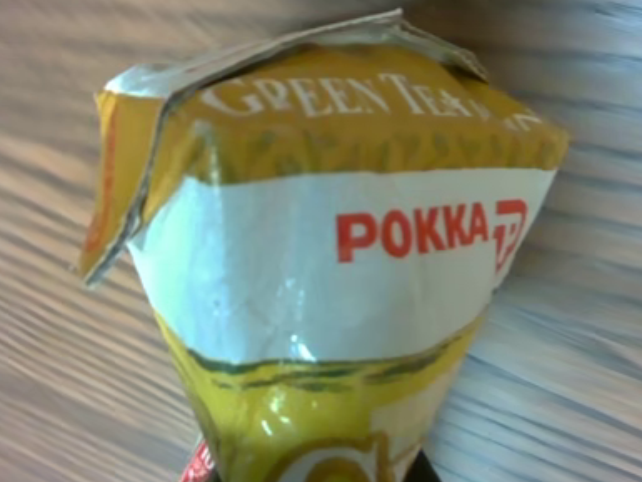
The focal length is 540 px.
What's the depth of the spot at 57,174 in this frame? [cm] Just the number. 13.2
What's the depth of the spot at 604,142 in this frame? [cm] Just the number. 9.4
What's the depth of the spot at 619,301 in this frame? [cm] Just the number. 10.3
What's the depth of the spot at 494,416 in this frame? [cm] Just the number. 11.9
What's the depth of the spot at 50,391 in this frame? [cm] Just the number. 15.9
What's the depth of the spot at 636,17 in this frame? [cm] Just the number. 8.7
